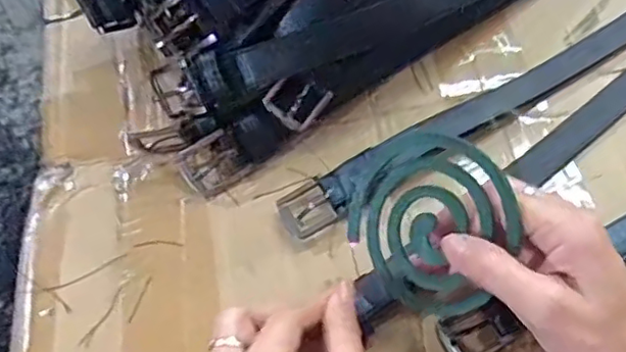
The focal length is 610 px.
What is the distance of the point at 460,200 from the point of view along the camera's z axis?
0.290 metres

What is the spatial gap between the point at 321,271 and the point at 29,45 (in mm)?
289

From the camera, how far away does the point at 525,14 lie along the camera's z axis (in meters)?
0.433

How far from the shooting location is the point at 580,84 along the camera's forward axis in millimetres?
397

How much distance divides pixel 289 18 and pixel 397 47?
7.6 cm

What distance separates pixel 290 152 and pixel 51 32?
197 mm

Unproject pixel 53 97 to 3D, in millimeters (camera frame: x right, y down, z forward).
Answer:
(-169, -51, 460)

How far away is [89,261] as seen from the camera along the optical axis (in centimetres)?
39.1

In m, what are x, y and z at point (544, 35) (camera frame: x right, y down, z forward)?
(0.166, -0.101, 0.421)

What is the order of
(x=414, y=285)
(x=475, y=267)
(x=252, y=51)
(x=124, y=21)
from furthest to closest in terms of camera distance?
(x=124, y=21), (x=252, y=51), (x=414, y=285), (x=475, y=267)

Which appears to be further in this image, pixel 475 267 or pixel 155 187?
pixel 155 187

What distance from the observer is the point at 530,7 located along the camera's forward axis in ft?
1.427

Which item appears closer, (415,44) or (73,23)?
(415,44)

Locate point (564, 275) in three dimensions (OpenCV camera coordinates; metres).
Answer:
(0.114, 0.045, 0.259)

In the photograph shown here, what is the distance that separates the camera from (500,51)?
42.1 centimetres

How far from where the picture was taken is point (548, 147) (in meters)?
0.377

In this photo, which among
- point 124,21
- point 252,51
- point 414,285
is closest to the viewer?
point 414,285

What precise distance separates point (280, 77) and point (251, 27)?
0.110ft

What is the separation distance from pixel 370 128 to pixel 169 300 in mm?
165

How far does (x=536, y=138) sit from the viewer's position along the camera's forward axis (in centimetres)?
38.1

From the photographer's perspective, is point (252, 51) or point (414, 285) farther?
point (252, 51)

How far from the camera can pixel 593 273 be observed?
0.254 metres

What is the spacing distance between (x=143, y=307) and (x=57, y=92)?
0.573 ft
